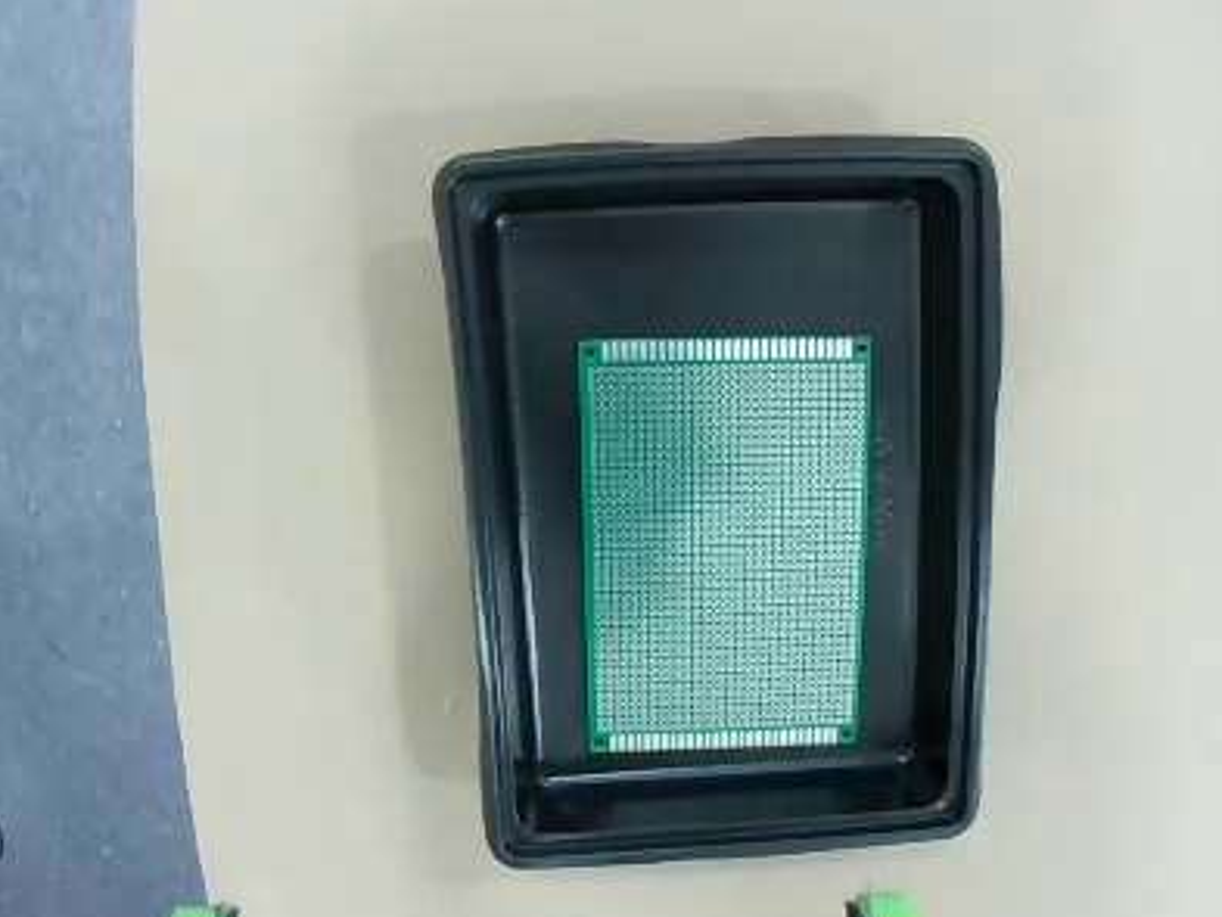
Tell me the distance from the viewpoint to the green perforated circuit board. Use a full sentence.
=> By my estimate, the green perforated circuit board is 30.1cm from the camera.
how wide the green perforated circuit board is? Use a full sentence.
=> To grasp the green perforated circuit board, the gripper must open about 7.9cm.
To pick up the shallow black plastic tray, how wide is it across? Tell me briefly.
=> The shallow black plastic tray is roughly 13.5cm across.
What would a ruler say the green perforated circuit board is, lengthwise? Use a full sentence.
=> At its longest, the green perforated circuit board measures roughly 11.8cm.
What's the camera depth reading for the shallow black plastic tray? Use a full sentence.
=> The z-distance from the camera to the shallow black plastic tray is 28.3cm.
